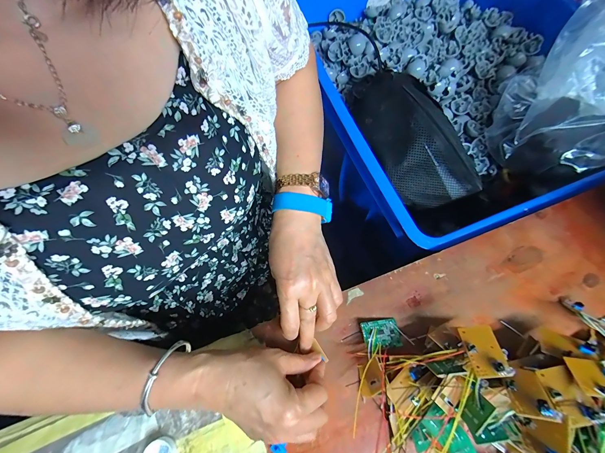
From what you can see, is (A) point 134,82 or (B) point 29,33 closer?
(B) point 29,33

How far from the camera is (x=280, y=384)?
230mm

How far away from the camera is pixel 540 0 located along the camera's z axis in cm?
58.8

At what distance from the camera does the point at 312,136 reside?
12.95 inches

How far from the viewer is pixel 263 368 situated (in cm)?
23.4

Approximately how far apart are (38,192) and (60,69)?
6.8cm

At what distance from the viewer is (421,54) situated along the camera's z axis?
22.04 inches

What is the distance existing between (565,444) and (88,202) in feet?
1.328

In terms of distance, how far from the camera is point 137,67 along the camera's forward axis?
0.159m

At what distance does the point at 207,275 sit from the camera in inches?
13.30

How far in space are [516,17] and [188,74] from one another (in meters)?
0.873

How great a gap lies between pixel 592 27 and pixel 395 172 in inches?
16.93

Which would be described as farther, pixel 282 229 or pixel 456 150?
pixel 456 150

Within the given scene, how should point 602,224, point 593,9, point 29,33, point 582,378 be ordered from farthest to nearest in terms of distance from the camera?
point 593,9
point 602,224
point 582,378
point 29,33

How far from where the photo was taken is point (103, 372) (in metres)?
0.227

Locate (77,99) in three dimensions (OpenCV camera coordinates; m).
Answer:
(-0.124, -0.070, 0.146)

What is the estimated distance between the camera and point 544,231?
349mm

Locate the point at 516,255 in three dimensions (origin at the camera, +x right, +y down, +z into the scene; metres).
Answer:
(0.274, 0.037, 0.341)

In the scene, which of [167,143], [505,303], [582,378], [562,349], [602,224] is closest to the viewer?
[167,143]

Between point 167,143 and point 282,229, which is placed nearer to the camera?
point 167,143

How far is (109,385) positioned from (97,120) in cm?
21.4

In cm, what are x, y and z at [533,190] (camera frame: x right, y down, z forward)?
(41.5, -6.5, 47.6)

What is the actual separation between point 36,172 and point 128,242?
0.064 meters
